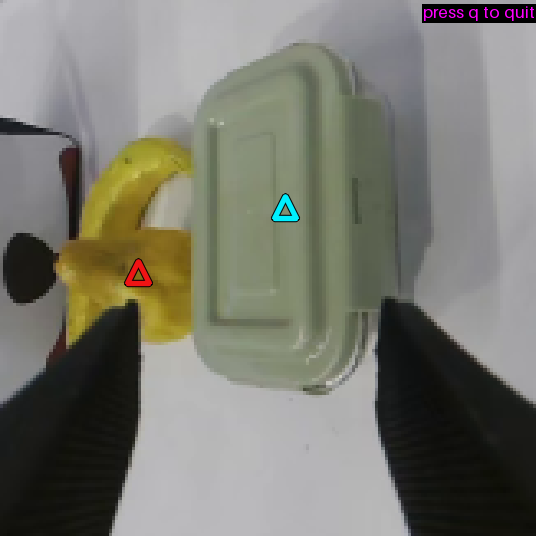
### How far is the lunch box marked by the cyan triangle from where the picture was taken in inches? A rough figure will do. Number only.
10

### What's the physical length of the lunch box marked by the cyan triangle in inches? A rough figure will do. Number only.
6

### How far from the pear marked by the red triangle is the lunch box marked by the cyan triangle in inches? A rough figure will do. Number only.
5

